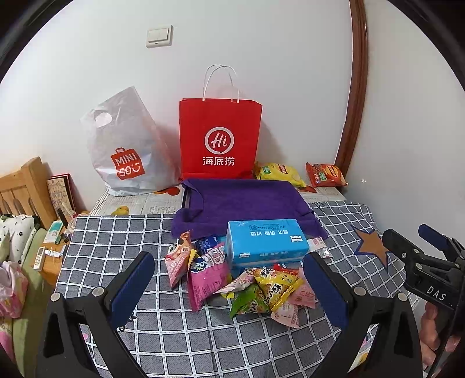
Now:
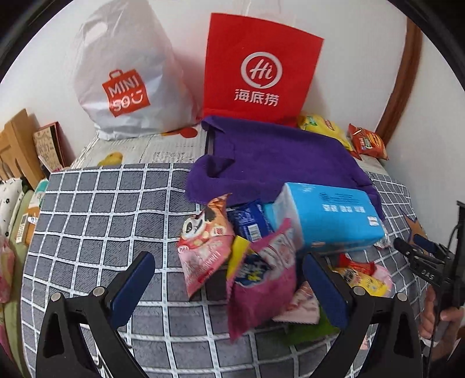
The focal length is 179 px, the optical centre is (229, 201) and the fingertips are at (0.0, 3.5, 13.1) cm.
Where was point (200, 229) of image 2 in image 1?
[176, 249]
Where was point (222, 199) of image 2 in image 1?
[187, 233]
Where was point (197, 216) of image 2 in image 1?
[176, 244]
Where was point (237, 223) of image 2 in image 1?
[199, 248]
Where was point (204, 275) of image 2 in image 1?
[178, 272]
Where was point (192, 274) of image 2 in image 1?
[172, 272]
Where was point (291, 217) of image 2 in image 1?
[230, 242]
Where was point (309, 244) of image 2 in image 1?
[237, 255]
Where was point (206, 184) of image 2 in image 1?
[183, 227]
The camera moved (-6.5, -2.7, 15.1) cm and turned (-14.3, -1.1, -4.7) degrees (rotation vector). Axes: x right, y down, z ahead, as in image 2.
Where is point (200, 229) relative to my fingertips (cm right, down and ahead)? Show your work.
Match in image 1: (176, 249)
Lens distortion: too large to triangulate
Estimated depth ≈ 16.7 cm
Right of the camera = (x - centre x) * depth / focal length = (200 - 229) * 16.7 / 179 = -2.7 cm
Down from the camera = (y - centre y) * depth / focal length = (229 - 201) * 16.7 / 179 = 2.6 cm
Offset = (right, down, depth) - fingertips = (-2.7, 2.6, 16.7) - (0.0, 3.5, 13.1) = (-2.7, -0.9, 3.6) cm
Between the fingers? no
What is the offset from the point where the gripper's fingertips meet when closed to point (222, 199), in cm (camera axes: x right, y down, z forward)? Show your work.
Match in image 1: (187, 233)
Lens distortion: small
With the camera's turn undone = (187, 233) rotated by (14.3, 1.1, 4.7) degrees = (190, 185)
Shift in x = 190 - 222 = -32 px
Pixels from centre = 190 - 229 = -39 px
Depth = (focal length * move right - pixels from centre * move ahead) / shift = (179 * (-6.5) - (-39) * 15.1) / (-32) = (-1163.5 - (-588.9)) / (-32) = -574.6 / (-32) = 18.0 cm
Right of the camera = (x - centre x) * depth / focal length = (222 - 229) * 18.0 / 179 = -0.7 cm
Down from the camera = (y - centre y) * depth / focal length = (199 - 201) * 18.0 / 179 = -0.2 cm
Offset = (right, down, depth) - fingertips = (-0.7, -0.2, 18.0) - (0.0, 3.5, 13.1) = (-0.7, -3.7, 4.9) cm
Between the fingers? no
